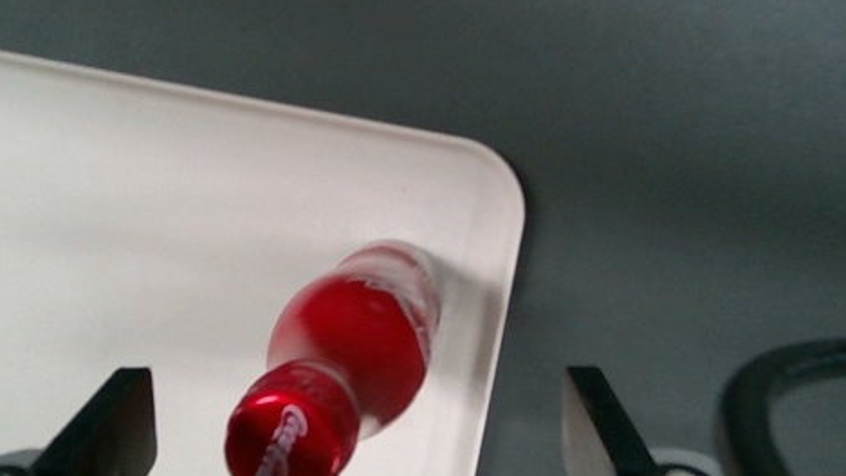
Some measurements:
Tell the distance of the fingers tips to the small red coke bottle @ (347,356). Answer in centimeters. 4.7
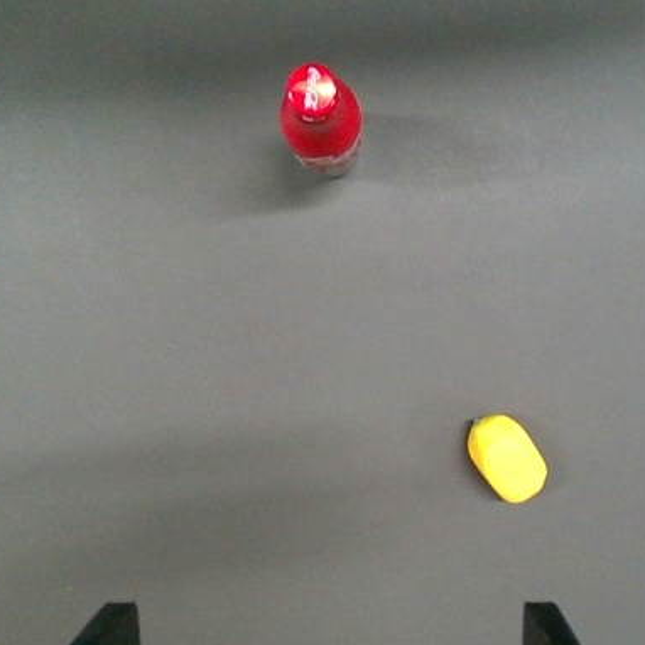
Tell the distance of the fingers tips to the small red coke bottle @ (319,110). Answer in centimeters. 29.4
